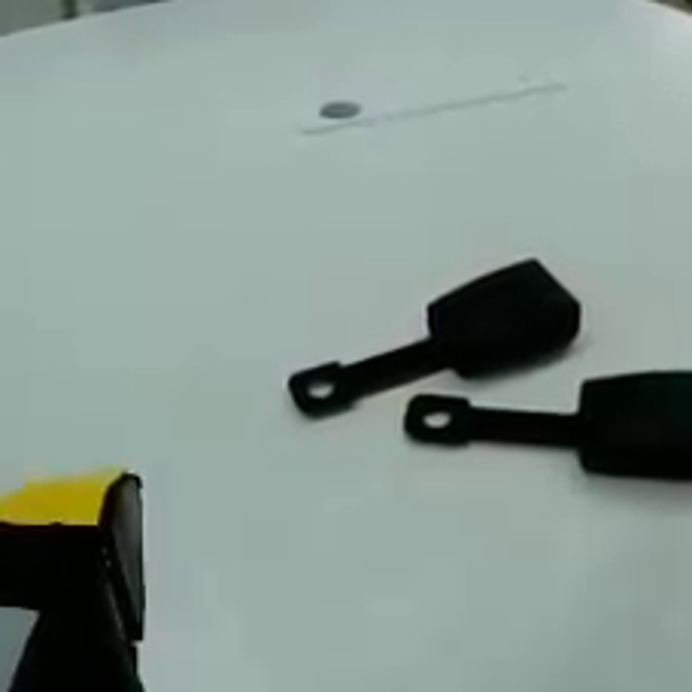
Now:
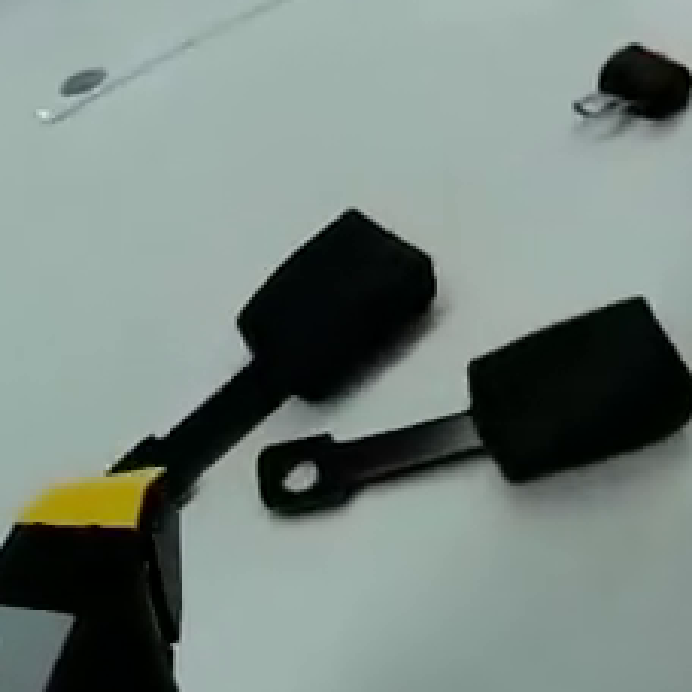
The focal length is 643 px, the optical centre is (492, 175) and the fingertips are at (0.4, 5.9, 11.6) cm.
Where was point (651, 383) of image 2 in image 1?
out of view
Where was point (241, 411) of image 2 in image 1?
[408, 367]
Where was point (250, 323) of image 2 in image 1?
[436, 312]
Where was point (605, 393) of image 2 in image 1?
[672, 430]
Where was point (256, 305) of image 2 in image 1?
[443, 301]
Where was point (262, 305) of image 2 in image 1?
[448, 303]
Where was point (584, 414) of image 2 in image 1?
[653, 440]
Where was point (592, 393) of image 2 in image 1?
[663, 427]
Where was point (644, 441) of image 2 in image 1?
out of view
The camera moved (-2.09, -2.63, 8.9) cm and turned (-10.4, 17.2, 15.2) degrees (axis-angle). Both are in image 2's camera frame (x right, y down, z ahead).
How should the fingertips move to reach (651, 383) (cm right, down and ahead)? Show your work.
Same point in image 1: out of view, so can't triangulate
Depth by eye ≈ 20.9 cm
Right of the camera ≈ 5.4 cm
Down from the camera ≈ 7.2 cm
Offset = (right, down, depth) - fingertips = (5.4, 7.2, 20.9) - (0.4, 5.9, 11.6) = (5.0, 1.3, 9.3) cm
Between the fingers? no
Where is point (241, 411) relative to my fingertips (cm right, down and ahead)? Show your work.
Same point in image 1: (408, 367)
Lens distortion: too large to triangulate
Depth by eye ≈ 21.6 cm
Right of the camera ≈ -9.4 cm
Down from the camera ≈ 8.8 cm
Offset = (right, down, depth) - fingertips = (-9.4, 8.8, 21.6) - (0.4, 5.9, 11.6) = (-9.8, 2.9, 10.0) cm
Between the fingers? no
